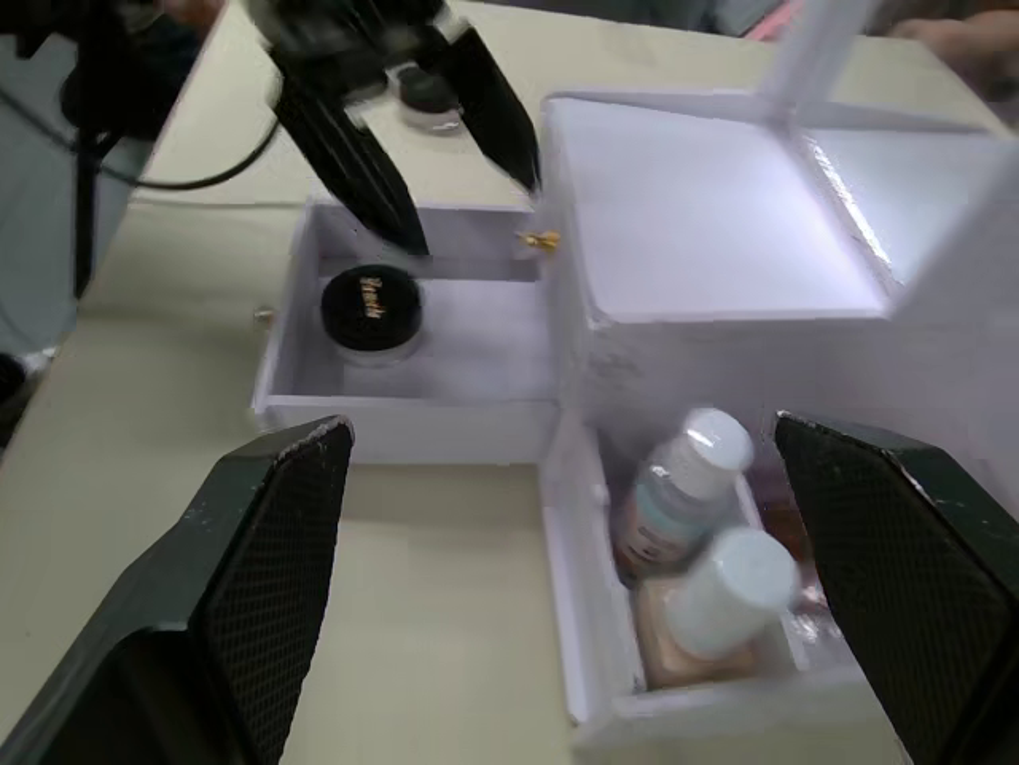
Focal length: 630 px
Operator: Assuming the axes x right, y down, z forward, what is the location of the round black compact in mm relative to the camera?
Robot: (-70, -38, 323)
